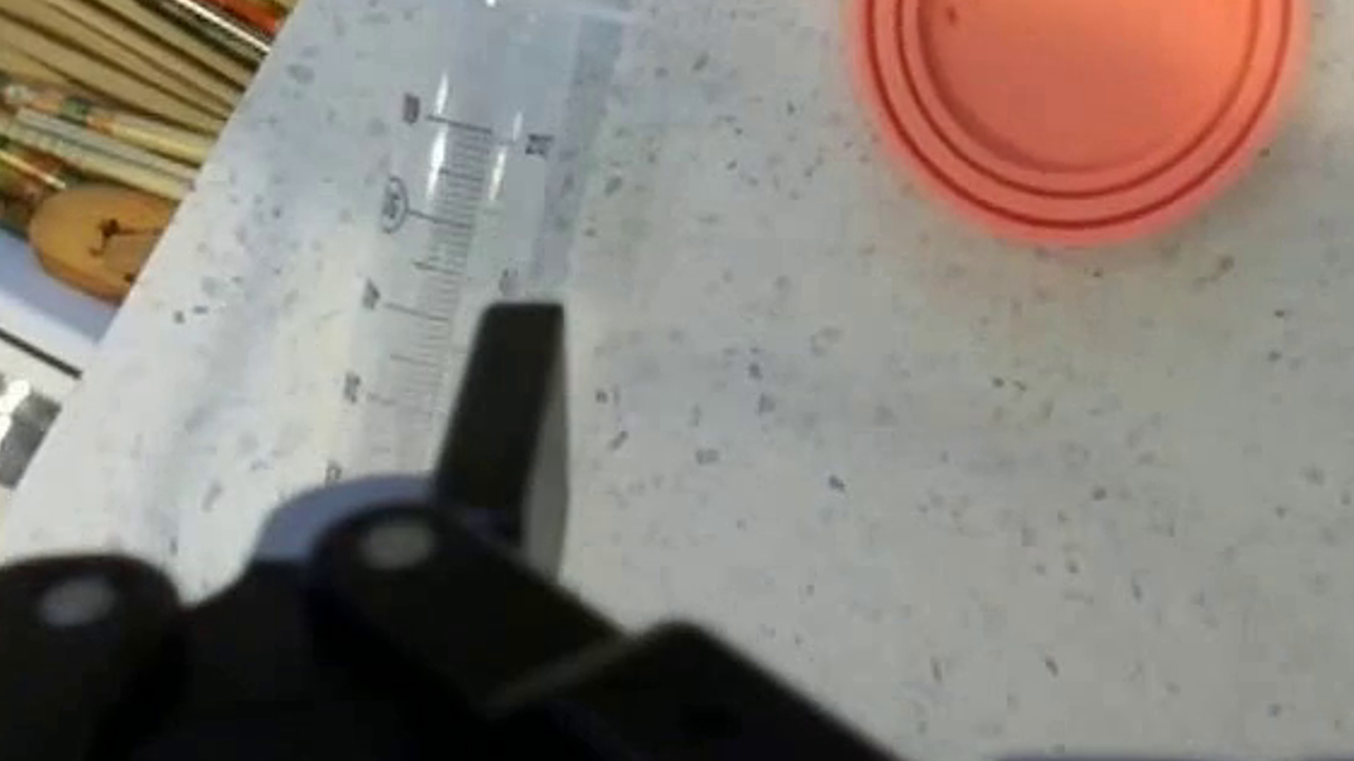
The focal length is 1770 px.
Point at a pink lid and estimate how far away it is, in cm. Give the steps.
Position in the image: (1078, 10)
Endpoints: (850, 24), (1307, 0)
Span in pixels = sqrt((1307 - 850)**2 + (24 - 0)**2) = 458 px
Real span ~ 9.1 cm
Distance = focal length * real span / span in pixels = 1770 * 9.1 / 458 = 35.2 cm
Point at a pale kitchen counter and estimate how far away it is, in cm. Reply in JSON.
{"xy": [842, 521], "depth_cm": 36.6}
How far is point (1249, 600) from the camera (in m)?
0.380
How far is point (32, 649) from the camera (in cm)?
10.2
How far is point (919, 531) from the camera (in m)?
0.369
